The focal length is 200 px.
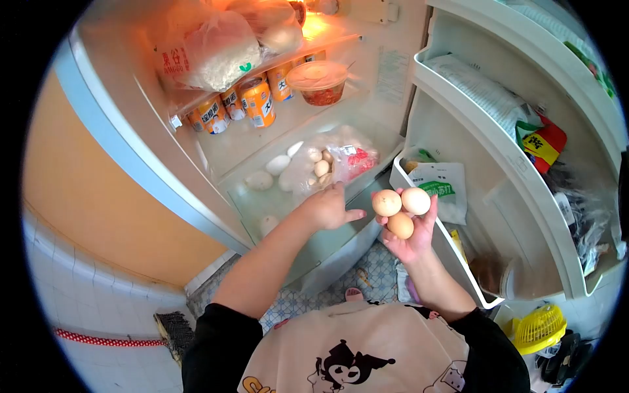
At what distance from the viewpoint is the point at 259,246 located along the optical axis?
277mm

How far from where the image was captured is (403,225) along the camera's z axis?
30.6 cm

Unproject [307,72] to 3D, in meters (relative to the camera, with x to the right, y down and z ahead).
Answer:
(-0.050, -0.292, 0.409)

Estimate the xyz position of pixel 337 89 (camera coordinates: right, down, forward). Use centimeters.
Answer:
(2.2, -26.0, 44.5)

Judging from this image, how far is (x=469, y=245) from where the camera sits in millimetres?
400

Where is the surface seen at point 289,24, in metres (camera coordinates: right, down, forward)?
(-0.069, -0.304, 0.255)

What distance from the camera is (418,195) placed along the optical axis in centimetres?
28.9

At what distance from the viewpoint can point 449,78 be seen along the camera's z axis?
20.2cm

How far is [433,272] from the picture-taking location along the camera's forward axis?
0.305 metres

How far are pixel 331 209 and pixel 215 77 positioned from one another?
11.17 inches

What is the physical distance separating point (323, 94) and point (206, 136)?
1.033 feet

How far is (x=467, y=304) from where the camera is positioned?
0.904ft

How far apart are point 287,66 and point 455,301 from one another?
0.628 metres

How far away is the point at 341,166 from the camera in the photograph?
471 mm

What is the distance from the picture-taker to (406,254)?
0.325 metres

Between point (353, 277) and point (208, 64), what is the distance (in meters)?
1.388

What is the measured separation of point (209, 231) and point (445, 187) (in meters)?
0.457
